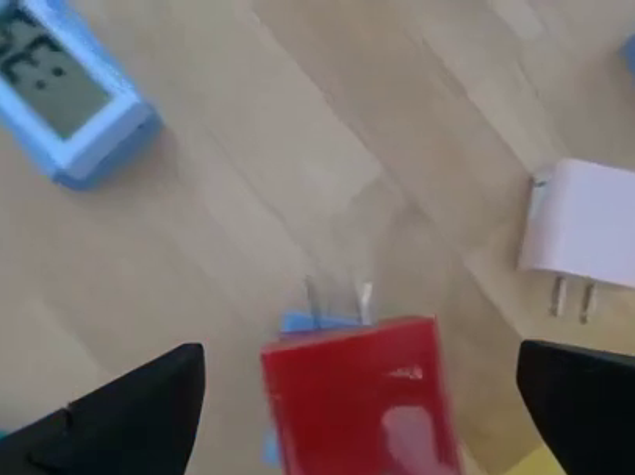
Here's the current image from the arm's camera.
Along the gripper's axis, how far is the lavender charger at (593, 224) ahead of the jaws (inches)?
Approx. 3.4in.
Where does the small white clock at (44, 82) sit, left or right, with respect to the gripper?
Left.
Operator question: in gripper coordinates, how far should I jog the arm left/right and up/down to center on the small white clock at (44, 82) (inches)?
Left: 4.0in and up: 2.3in.
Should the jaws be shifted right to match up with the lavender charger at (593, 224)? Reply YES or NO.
YES.
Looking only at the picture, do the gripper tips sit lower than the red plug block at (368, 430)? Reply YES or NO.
NO.
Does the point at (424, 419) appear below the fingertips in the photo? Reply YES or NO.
YES.
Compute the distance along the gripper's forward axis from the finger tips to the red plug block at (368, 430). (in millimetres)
Approx. 9mm.
